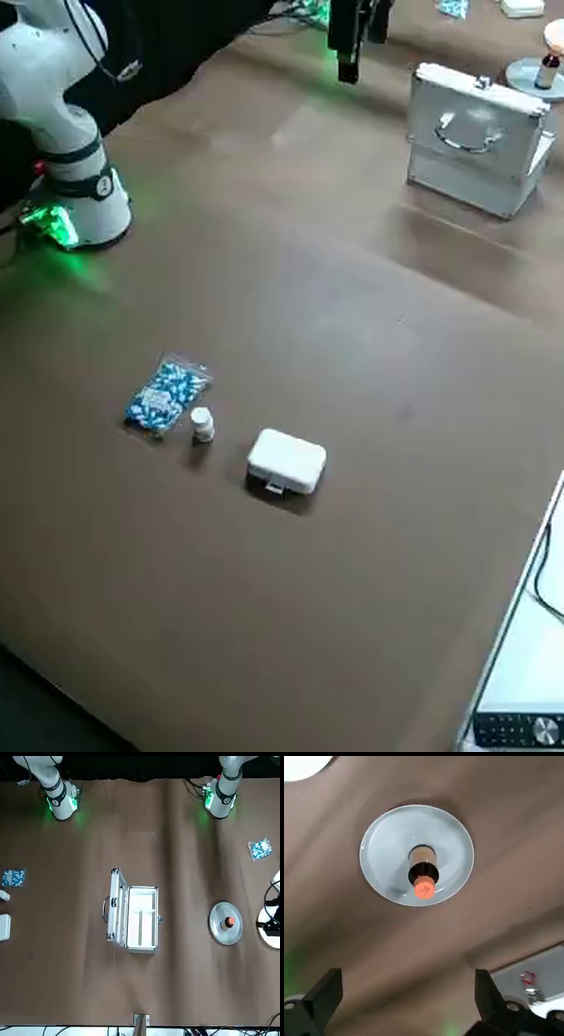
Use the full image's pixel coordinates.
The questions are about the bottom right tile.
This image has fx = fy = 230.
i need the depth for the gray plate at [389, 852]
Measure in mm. Approximately 369 millimetres.
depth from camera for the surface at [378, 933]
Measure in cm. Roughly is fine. Approximately 50 centimetres.
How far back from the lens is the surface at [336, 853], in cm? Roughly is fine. Approximately 37 centimetres.
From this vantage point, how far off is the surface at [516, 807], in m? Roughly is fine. Approximately 0.34 metres.
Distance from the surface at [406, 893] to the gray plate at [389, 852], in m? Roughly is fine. Approximately 0.09 metres.
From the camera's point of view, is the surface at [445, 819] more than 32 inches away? No.
